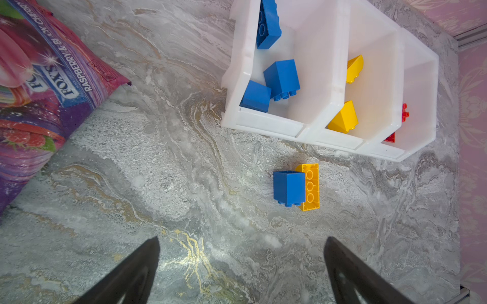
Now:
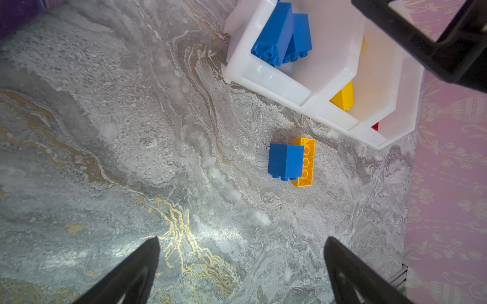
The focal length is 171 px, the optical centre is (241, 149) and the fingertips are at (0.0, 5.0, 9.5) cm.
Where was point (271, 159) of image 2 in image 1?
[275, 186]
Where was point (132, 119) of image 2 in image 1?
[154, 170]
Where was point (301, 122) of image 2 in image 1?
[304, 147]
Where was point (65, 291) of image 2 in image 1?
out of view
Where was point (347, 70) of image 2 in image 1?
[333, 103]
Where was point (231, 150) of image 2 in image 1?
[236, 183]
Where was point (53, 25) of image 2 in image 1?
[100, 115]
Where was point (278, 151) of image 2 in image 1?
[279, 180]
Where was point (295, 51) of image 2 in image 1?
[282, 92]
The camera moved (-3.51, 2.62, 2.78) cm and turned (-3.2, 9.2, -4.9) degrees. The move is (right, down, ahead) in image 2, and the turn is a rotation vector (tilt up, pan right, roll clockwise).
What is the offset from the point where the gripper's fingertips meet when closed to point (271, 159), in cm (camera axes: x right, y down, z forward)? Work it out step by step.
Same point in image 1: (275, 186)
Lens distortion: small
Without the rotation = (275, 186) rotated by (3.2, -9.2, 4.9) degrees = (244, 177)
Shift in x = 244 − 271 = -27 px
Pixels from centre = 244 − 241 = 3 px
Depth = (focal length × move right − pixels from centre × move ahead) / shift = (171 × (-3.51) − 3 × 2.78) / (-27) = (-600.21 − 8.34) / (-27) = -608.55 / (-27) = 22.5 cm
Right of the camera = (x − centre x) × depth / focal length = (271 − 241) × 22.5 / 171 = 3.9 cm
Down from the camera = (y − centre y) × depth / focal length = (159 − 149) × 22.5 / 171 = 1.3 cm
From the fingertips = (right, down, depth) − fingertips = (3.9, 1.3, 22.5) − (0.0, 5.0, 9.5) = (3.9, -3.7, 13.0) cm
Would the fingertips close on that exact spot? no
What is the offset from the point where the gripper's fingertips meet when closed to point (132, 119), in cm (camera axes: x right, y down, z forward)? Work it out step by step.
Same point in image 1: (154, 170)
Lens distortion: small, but non-square pixels can throw off triangulation
Depth ≈ 14.8 cm
Right of the camera ≈ -9.4 cm
Down from the camera ≈ -2.4 cm
From the fingertips = (right, down, depth) − fingertips = (-9.4, -2.4, 14.8) − (0.0, 5.0, 9.5) = (-9.4, -7.4, 5.3) cm
Would the fingertips close on that exact spot? no
